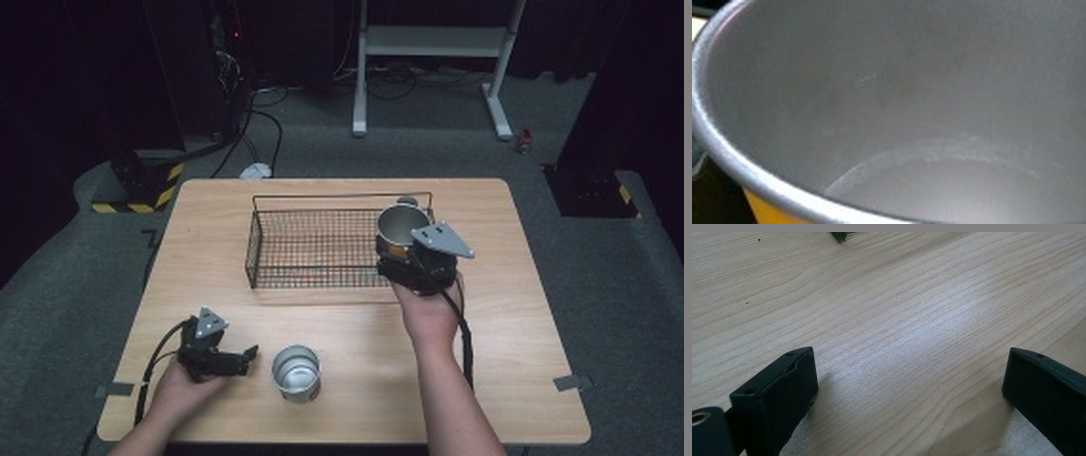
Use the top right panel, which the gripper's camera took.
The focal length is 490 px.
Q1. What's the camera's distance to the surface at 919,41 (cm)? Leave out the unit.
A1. 11.5

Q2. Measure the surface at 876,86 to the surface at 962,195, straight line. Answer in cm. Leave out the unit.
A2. 3.6

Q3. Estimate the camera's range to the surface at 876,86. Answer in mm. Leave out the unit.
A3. 116

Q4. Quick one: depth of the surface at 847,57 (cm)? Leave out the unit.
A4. 10.5

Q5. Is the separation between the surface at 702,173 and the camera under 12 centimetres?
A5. Yep.

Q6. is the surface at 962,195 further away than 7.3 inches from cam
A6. Nope.

